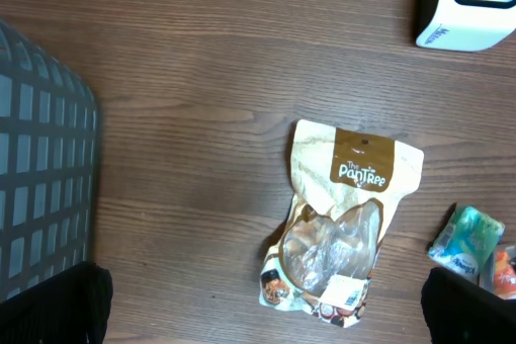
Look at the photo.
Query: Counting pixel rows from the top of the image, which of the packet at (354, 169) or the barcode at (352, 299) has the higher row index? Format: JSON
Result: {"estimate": "the barcode"}
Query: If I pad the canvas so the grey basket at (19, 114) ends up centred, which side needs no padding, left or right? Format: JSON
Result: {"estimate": "right"}
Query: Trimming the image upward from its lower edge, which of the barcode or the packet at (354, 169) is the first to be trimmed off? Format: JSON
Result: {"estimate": "the barcode"}
